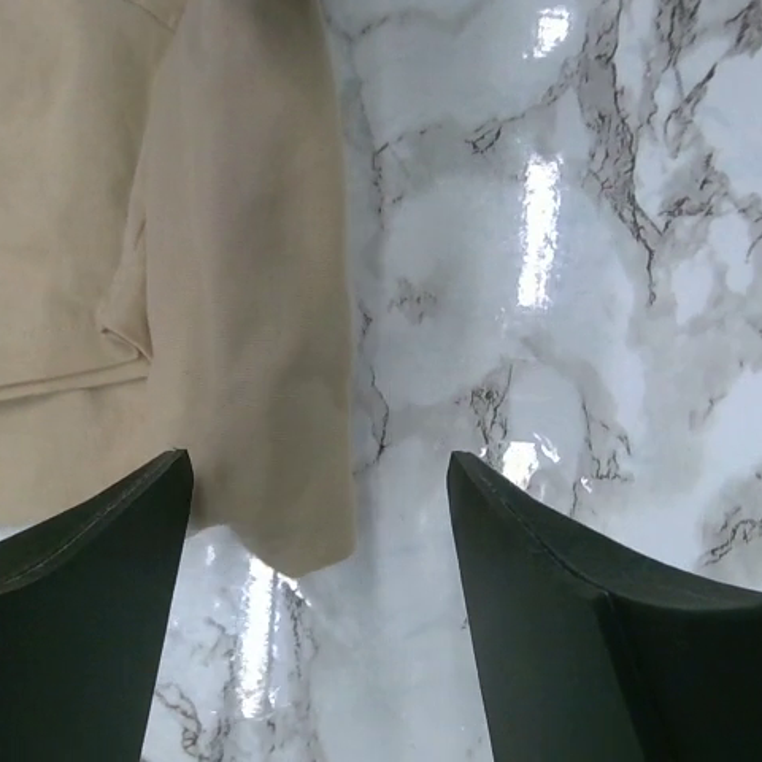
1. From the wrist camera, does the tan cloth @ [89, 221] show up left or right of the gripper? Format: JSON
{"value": "left"}
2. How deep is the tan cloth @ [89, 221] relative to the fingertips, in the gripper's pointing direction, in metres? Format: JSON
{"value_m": 0.098}
